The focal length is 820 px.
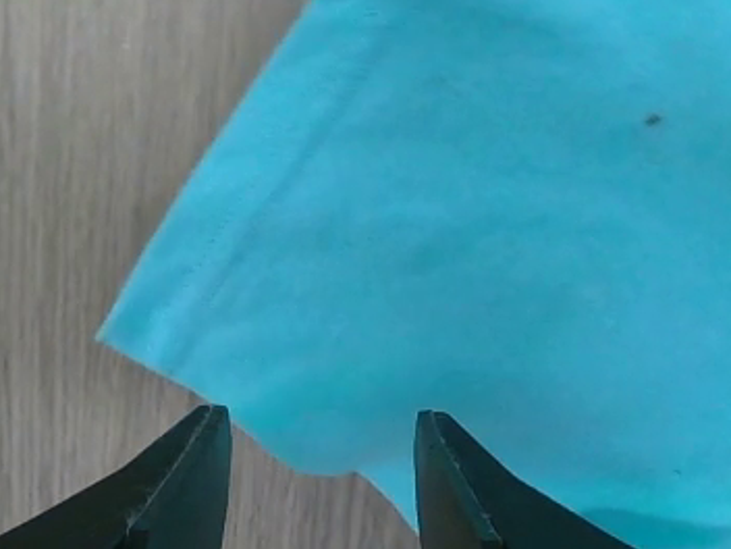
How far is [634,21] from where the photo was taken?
0.183m

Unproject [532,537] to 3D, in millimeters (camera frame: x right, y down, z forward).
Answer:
(18, 29, 87)

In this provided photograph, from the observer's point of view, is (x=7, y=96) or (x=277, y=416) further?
(x=277, y=416)

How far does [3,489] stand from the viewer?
0.203 m

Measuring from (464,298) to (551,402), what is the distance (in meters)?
0.036

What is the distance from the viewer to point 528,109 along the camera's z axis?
18.5cm

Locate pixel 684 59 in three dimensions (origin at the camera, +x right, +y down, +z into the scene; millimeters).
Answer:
(70, -47, 186)

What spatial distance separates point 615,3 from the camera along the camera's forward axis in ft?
0.596

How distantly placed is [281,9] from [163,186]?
4.7cm

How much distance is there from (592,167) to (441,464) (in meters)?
0.098

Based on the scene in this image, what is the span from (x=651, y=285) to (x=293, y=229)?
8.7 cm

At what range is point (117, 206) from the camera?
0.612 ft

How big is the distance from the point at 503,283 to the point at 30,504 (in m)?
0.134

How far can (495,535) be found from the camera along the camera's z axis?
8.8 cm

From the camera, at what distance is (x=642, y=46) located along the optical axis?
0.604ft

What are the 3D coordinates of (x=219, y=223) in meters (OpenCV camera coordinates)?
(-0.034, -0.011, 0.187)

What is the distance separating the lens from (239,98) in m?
0.183

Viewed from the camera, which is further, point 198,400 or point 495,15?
point 198,400

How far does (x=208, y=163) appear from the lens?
0.183 m

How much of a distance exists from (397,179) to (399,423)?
0.060 metres
